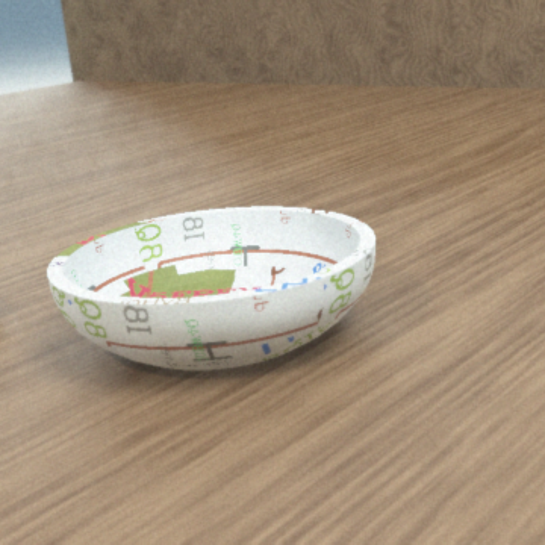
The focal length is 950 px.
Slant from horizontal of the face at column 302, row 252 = 59°
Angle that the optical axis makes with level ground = 18°
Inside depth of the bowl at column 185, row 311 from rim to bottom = 2.0cm
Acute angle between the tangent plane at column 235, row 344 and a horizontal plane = 55°
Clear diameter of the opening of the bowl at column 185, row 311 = 8.7cm
